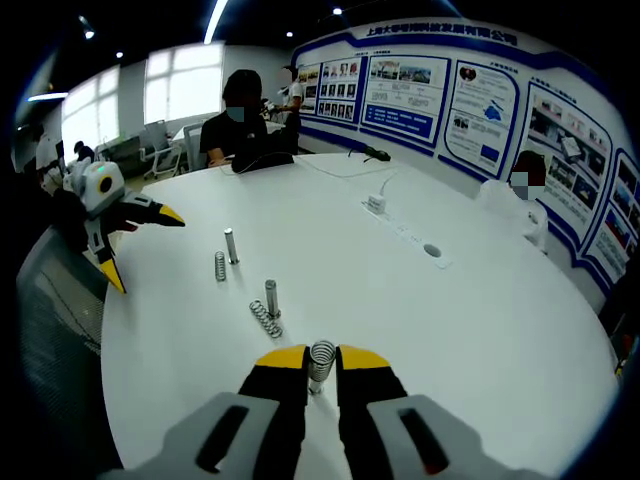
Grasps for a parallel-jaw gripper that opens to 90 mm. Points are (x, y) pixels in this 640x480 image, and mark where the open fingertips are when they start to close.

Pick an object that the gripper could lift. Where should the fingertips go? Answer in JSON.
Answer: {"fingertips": [[260, 285], [280, 321]]}

